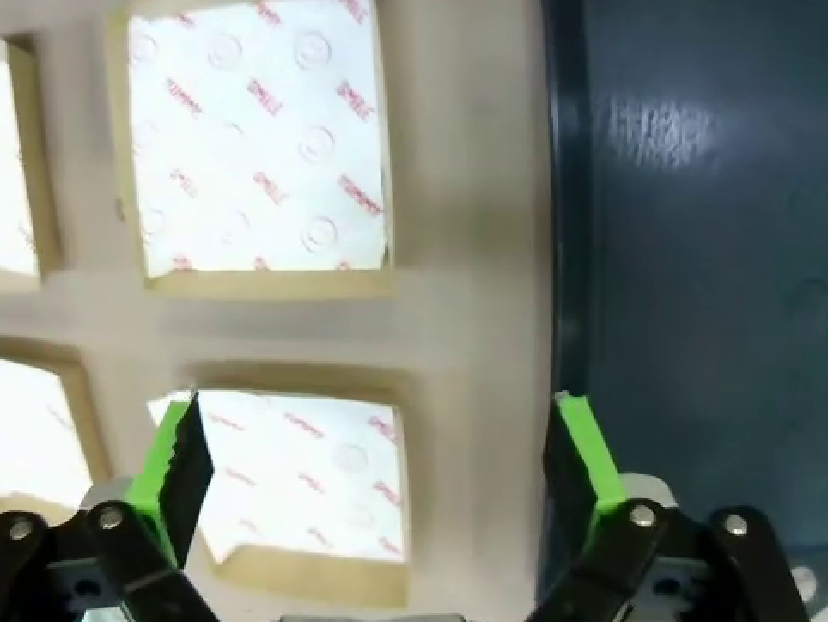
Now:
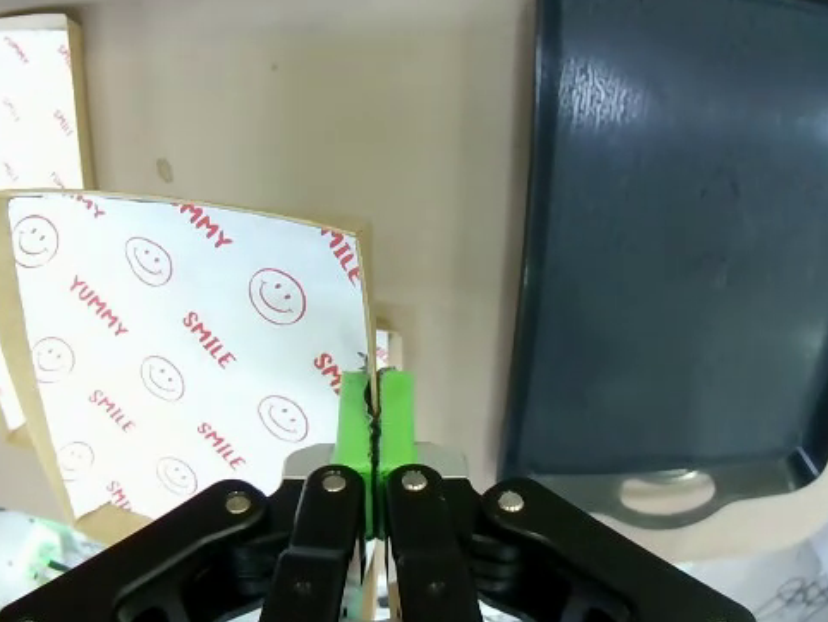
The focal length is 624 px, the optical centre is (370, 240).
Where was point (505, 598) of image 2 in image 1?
on the gripper
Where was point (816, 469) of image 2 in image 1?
out of view
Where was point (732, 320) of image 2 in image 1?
out of view
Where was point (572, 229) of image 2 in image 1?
[621, 265]
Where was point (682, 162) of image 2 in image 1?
[761, 164]
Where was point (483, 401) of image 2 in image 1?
[519, 491]
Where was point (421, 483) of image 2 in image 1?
on the gripper
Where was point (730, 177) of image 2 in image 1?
[825, 181]
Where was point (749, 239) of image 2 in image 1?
out of view
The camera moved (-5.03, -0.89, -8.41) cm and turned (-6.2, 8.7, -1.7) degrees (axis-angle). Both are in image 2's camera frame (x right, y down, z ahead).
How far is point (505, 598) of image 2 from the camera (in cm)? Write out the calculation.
In image 1: it moves with the camera, so can't triangulate
Depth ≈ 9.1 cm
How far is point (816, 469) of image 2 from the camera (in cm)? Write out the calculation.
In image 1: out of view, so can't triangulate
Depth ≈ 39.4 cm
